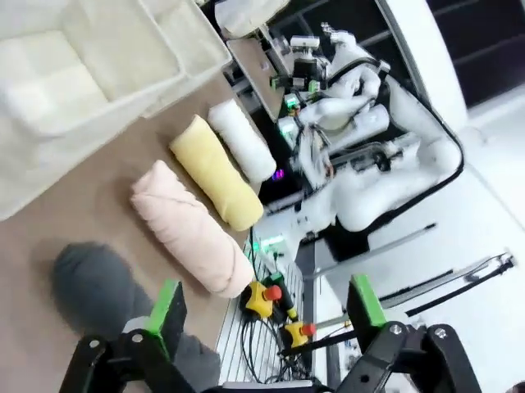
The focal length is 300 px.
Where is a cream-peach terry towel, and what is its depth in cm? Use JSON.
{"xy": [181, 223], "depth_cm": 36.7}
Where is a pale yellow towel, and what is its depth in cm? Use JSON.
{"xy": [198, 149], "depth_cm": 48.6}
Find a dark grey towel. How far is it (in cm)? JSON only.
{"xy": [99, 296], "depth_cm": 21.2}
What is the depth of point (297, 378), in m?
0.80
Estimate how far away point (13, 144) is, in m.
0.15
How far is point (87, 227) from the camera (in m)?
0.29
